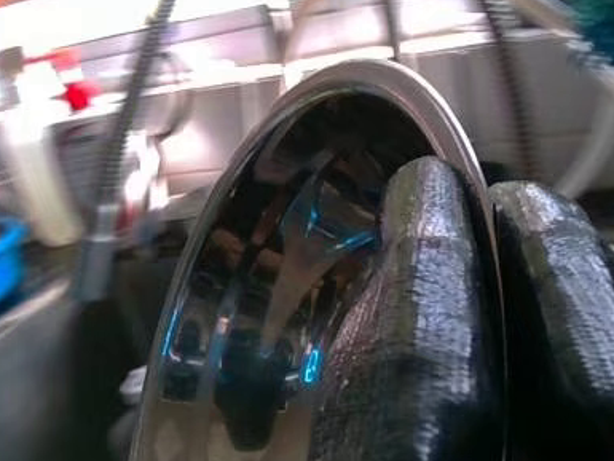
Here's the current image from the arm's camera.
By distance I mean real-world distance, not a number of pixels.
how far point [267, 235] from point [370, 334]
Round it. Answer in a sentence.

It's about 0.14 m.

Roughly how much farther back than point [276, 442] is point [16, 206]? Round it. Tell me briefly.

About 0.54 m.

depth from camera for point [370, 334]
Round it. Answer in a sentence.

I'd estimate 0.06 m.

What's the depth of point [241, 421] in this frame? Round it. Answer in a sentence.

The depth is 0.20 m.

I want to know how far point [335, 227] is from the camera. Round it. Tell me briefly.

Depth: 0.19 m.

Say the depth of point [228, 283]. Round it. Tell me briefly.

Somewhere near 0.21 m.

How far off is point [267, 235] from whoever took this picture? Round it. Answer in a sentence.

I'd say 0.20 m.

